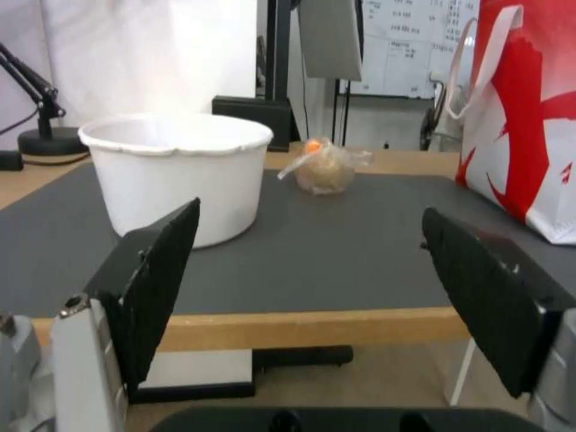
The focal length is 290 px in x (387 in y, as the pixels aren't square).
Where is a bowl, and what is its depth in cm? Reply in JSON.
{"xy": [177, 173], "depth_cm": 28.5}
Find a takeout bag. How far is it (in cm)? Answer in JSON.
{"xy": [522, 114], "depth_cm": 41.9}
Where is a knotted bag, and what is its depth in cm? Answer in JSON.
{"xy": [324, 166], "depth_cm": 47.6}
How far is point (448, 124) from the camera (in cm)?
223.8
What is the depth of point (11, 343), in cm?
6.3
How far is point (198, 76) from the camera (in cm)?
80.8
